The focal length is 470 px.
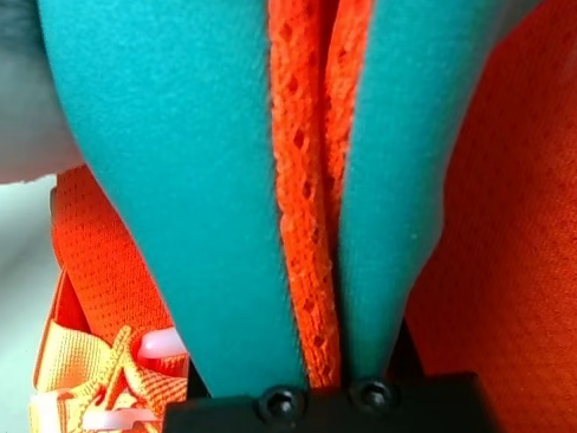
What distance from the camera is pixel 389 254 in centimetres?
7.3

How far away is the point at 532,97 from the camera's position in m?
0.128

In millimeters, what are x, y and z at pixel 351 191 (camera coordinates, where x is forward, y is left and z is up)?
(68, -9, 4)

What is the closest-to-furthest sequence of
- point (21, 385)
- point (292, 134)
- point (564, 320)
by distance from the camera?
point (292, 134), point (564, 320), point (21, 385)

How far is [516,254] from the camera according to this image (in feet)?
0.446

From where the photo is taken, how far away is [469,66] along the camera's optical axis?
6.1 centimetres

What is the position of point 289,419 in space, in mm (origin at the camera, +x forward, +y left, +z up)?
(72, 0, -31)

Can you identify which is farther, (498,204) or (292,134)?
(498,204)

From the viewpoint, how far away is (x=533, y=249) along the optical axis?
134 millimetres

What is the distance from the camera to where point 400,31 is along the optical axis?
58 mm

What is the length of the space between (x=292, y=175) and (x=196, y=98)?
0.054ft

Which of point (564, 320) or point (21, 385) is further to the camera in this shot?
point (21, 385)

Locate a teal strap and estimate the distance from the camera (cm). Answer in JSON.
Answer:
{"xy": [159, 152], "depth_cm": 6.4}

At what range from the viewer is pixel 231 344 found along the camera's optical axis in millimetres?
77

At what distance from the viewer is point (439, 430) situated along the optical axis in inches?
2.75

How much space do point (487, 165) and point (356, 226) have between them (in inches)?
3.19

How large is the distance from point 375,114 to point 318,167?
1.1 cm

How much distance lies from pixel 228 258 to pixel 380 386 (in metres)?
0.032
